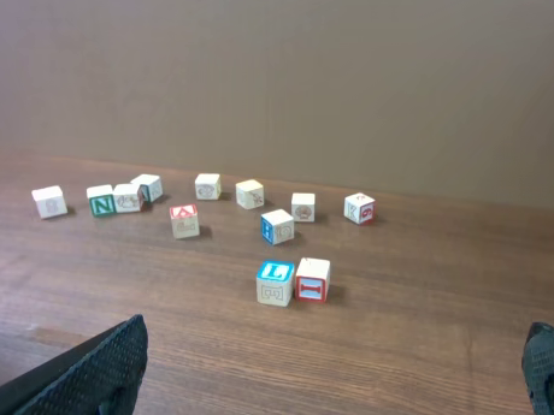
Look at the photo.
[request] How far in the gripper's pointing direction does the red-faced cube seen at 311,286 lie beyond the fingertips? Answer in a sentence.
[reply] For the fingertips to be even with the red-faced cube seen at 311,286, the arm must advance 237 mm.
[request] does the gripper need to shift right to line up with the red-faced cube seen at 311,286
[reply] No
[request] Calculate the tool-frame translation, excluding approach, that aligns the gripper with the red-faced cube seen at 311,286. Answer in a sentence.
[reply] It's 25 mm to the left and 165 mm down in the gripper's frame.
